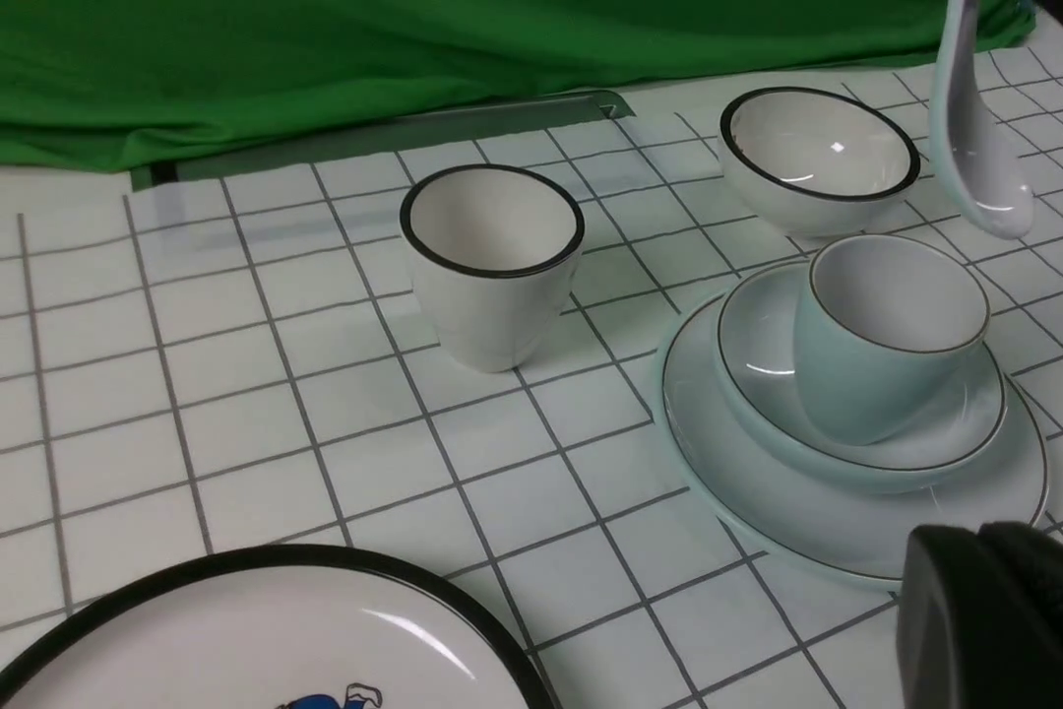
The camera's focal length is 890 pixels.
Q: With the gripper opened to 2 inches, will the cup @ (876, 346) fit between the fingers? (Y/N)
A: N
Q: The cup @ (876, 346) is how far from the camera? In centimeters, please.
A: 35.3
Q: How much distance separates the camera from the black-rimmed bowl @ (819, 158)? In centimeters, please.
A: 54.1
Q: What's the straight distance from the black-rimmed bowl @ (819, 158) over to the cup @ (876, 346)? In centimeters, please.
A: 22.3
